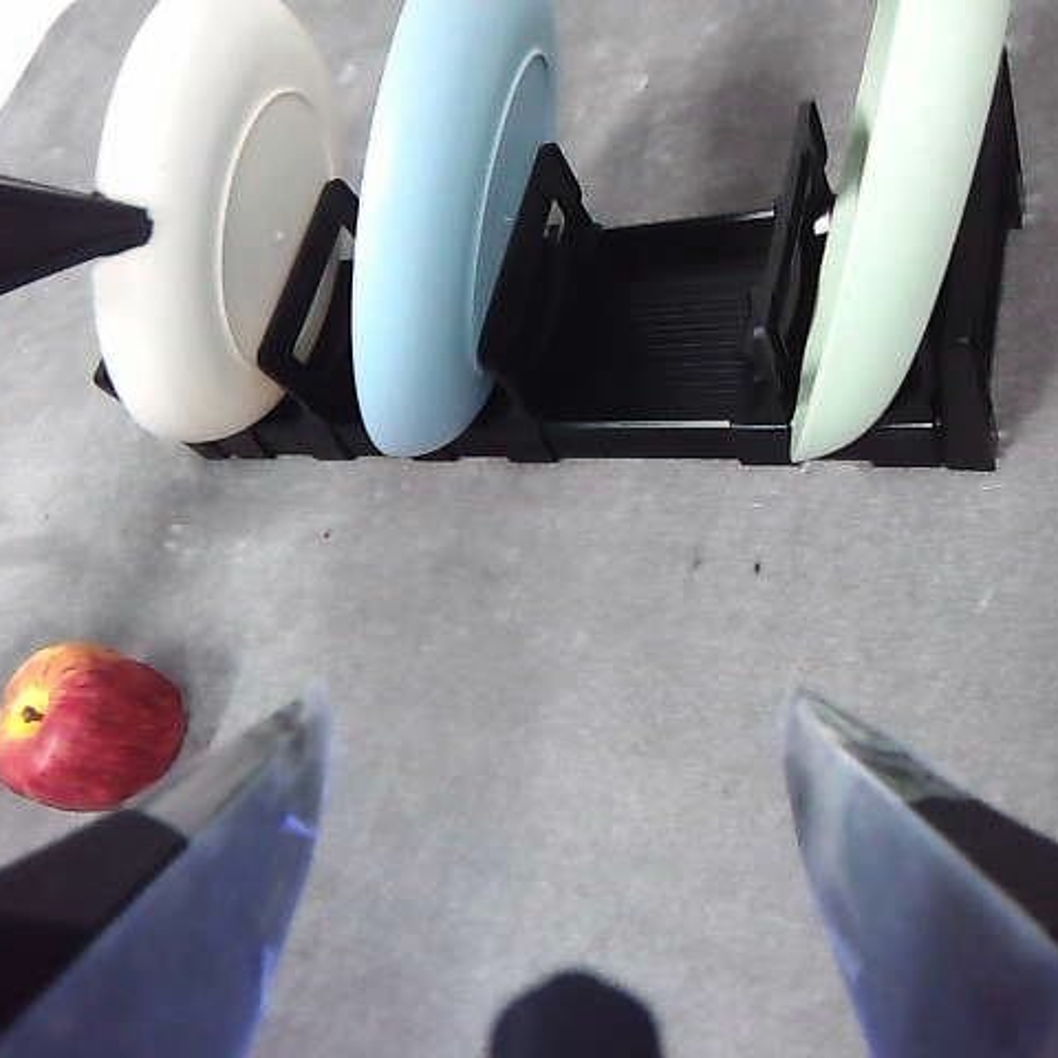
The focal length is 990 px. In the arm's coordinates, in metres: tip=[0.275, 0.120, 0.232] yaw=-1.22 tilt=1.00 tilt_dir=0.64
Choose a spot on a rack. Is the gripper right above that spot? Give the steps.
Rack: at (675, 331)
Going straight down, the gripper lands at: (845, 971)
Offset right in the image ≈ -0.031 m
Offset up in the image ≈ 0.253 m
Image right, in the arm's axes = (cos(yaw), sin(yaw)) = (cos(-1.22), sin(-1.22)) = (0.344, -0.939)
Image up, in the arm's axes = (-sin(yaw), cos(yaw)) = (0.939, 0.344)
Move = offset right · image right + offset up · image up = -0.031 · (0.344, -0.939) + 0.253 · (0.939, 0.344) = (0.227, 0.116) m
Target = tip + move = (0.275, 0.120) + (0.227, 0.116) = (0.502, 0.236) m
Distance to move = √(0.227² + 0.116²) = 0.255 m
Lined up (within 0.02 m)? 0.255 ≥ 0.02, so no
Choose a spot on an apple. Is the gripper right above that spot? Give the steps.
Apple: at (87, 724)
Going straight down, the gripper lands at: (845, 971)
Offset right in the image ≈ -0.283 m
Offset up in the image ≈ 0.102 m
Image right, in the arm's axes = (cos(yaw), sin(yaw)) = (cos(-1.22), sin(-1.22)) = (0.344, -0.939)
Image up, in the arm's axes = (-sin(yaw), cos(yaw)) = (0.939, 0.344)
Move = offset right · image right + offset up · image up = -0.283 · (0.344, -0.939) + 0.102 · (0.939, 0.344) = (-0.002, 0.301) m
Target = tip + move = (0.275, 0.120) + (-0.002, 0.301) = (0.273, 0.421) m
Distance to move = √((-0.002)² + 0.301²) = 0.301 m
Lined up (within 0.02 m)? 0.301 ≥ 0.02, so no
